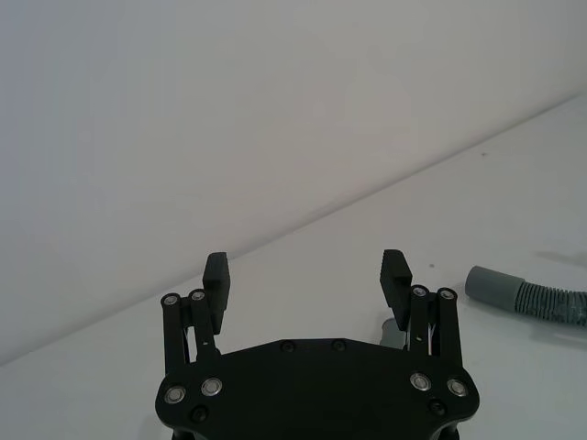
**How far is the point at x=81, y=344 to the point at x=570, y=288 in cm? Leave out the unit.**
40.8

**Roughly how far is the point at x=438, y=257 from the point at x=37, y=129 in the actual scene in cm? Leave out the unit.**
35.3

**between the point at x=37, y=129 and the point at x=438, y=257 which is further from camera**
point at x=438, y=257

